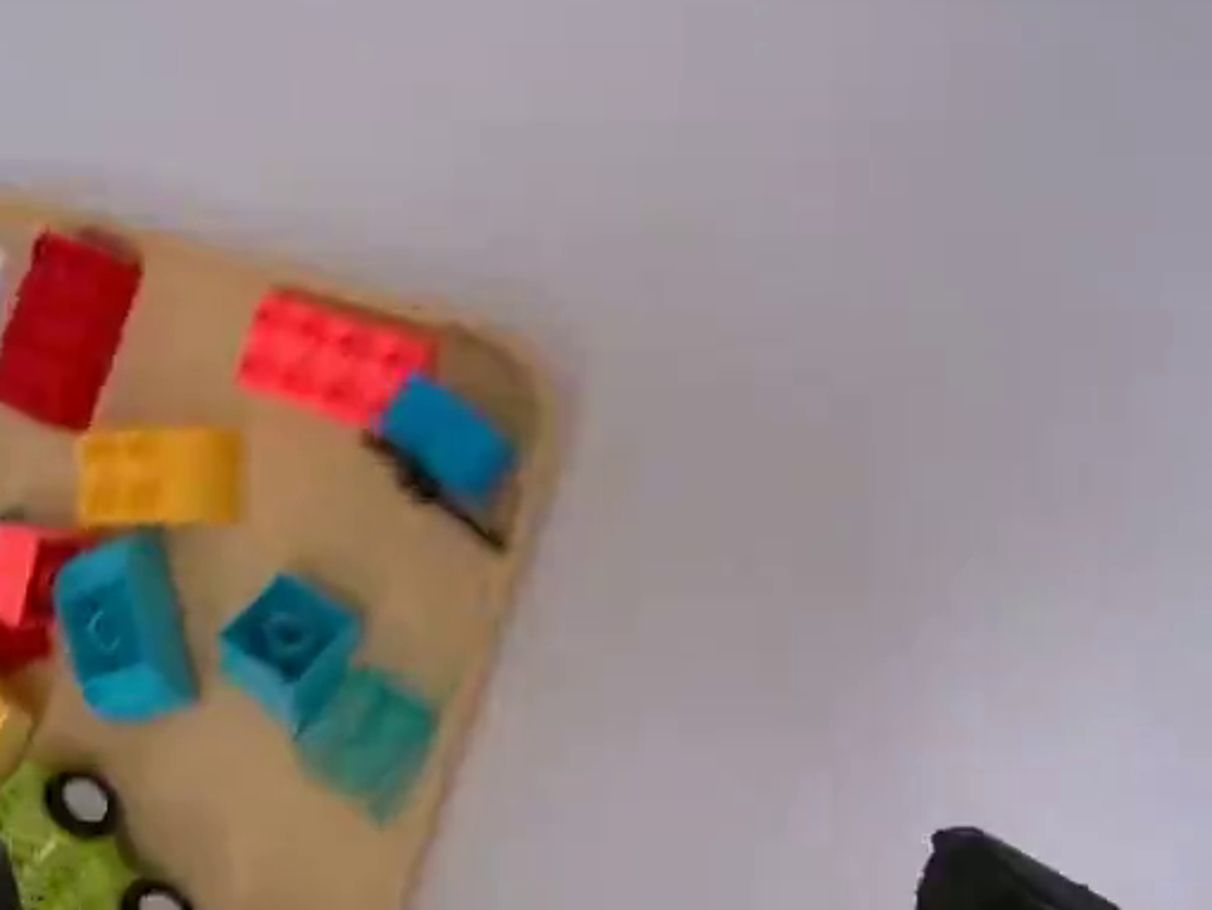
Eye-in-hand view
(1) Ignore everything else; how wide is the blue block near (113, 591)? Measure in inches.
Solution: 1.5
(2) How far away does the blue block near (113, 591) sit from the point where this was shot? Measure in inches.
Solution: 12.2
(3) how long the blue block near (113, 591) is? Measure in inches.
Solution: 2.3
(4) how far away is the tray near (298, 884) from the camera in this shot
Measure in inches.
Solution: 12.2
